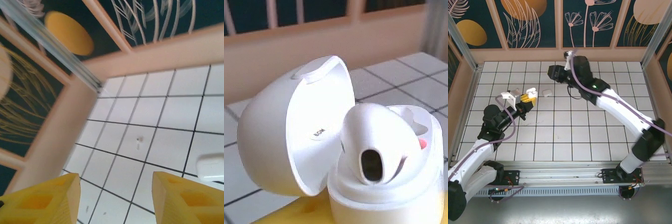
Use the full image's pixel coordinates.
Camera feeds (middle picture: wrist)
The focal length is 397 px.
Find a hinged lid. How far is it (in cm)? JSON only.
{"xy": [295, 125], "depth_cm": 7.4}
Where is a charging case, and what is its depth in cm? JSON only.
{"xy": [389, 220], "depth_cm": 6.6}
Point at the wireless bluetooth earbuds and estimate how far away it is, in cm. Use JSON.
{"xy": [374, 145], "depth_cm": 6.7}
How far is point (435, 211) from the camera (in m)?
0.072
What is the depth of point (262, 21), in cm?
63.4
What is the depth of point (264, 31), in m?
0.642
